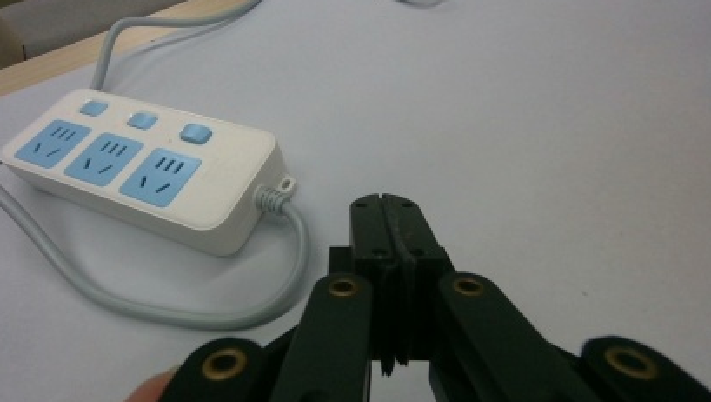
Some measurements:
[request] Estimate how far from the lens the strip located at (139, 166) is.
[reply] 207 millimetres
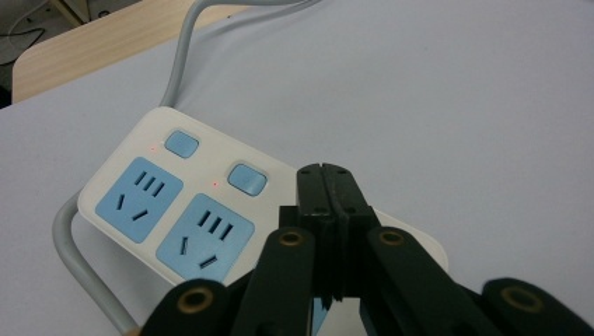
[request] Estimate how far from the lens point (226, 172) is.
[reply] 145 millimetres
